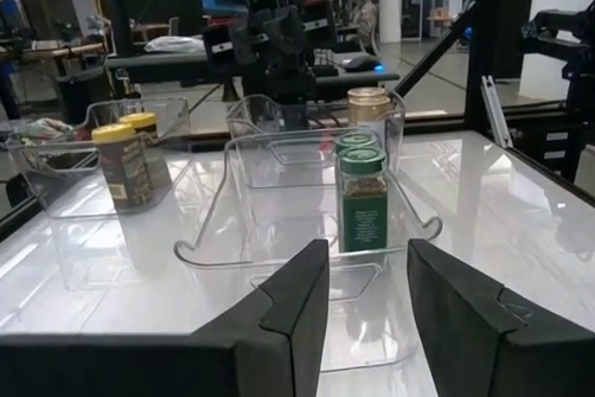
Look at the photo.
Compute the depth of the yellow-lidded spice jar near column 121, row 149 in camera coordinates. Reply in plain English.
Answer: The yellow-lidded spice jar near column 121, row 149 appears at a camera distance of 49.0cm.
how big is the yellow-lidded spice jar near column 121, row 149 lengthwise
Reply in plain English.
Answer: Physically, the yellow-lidded spice jar near column 121, row 149 is about 11.4cm in length.
